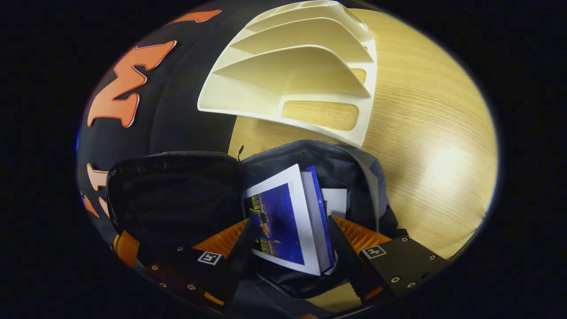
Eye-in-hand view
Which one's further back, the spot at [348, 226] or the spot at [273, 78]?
The spot at [273, 78]
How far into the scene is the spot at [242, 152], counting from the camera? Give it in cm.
About 47.8 centimetres
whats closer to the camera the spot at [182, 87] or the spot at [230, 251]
The spot at [230, 251]
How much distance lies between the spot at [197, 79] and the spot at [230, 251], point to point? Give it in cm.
About 58.0 centimetres
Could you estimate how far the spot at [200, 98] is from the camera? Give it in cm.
About 20.0 centimetres
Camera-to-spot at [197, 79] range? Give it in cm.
About 36.2 centimetres
